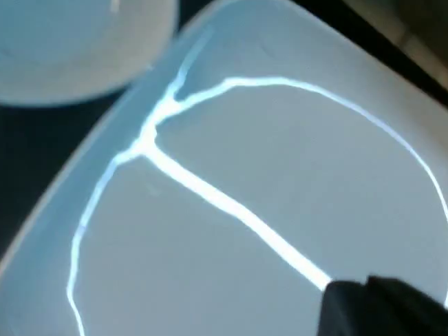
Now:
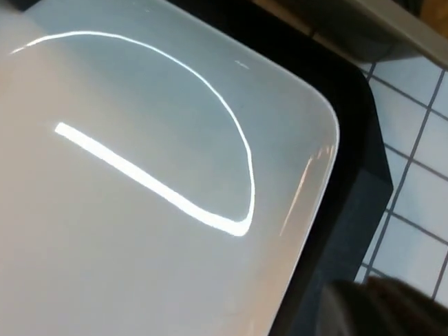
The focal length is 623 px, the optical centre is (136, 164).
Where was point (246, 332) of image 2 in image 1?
out of view
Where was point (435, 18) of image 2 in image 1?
out of view
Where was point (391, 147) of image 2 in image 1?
out of view
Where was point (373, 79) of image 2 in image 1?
out of view
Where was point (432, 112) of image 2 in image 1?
out of view
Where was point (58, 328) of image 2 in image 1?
out of view
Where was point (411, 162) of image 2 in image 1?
out of view
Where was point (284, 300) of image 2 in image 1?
out of view
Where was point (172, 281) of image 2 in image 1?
out of view
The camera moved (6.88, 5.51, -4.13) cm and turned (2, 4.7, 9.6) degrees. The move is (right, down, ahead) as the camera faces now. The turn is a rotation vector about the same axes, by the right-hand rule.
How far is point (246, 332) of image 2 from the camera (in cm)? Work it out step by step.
Same point in image 1: out of view, so can't triangulate
Depth by eye ~ 35.9 cm
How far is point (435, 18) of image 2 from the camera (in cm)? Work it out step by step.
Same point in image 1: out of view, so can't triangulate
Depth by eye ~ 41.9 cm
